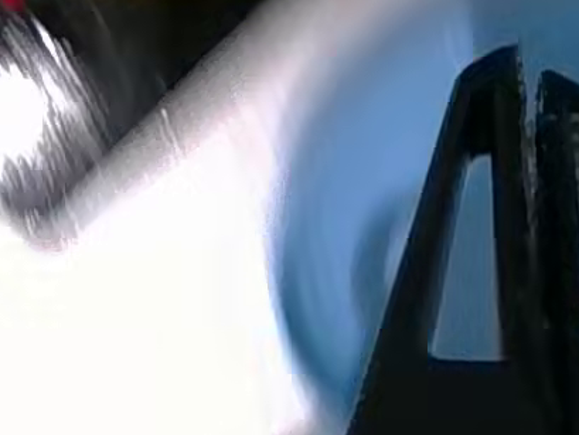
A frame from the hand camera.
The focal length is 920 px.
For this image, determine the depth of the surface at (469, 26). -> 30.4 cm.
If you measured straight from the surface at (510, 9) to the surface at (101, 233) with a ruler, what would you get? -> 15.6 cm.
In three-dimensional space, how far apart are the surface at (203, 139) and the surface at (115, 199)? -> 3.4 cm.
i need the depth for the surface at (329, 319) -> 33.5 cm.
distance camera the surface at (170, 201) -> 31.4 cm.
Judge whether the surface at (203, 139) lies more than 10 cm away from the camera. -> Yes.
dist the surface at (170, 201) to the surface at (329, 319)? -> 7.1 cm.
